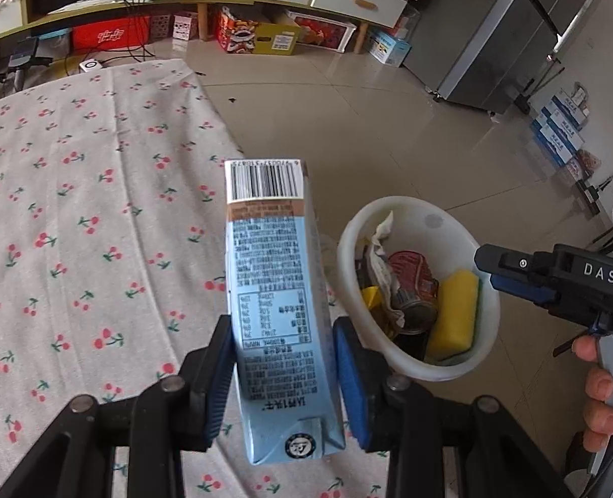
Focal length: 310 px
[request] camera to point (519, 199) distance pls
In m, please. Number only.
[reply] 1.162
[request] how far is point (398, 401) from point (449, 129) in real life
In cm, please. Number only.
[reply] 140.2
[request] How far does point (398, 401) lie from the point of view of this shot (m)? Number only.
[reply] 0.071
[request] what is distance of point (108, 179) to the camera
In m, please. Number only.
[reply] 0.191
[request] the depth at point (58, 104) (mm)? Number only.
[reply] 203
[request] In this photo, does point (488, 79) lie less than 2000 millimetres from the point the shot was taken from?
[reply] Yes.
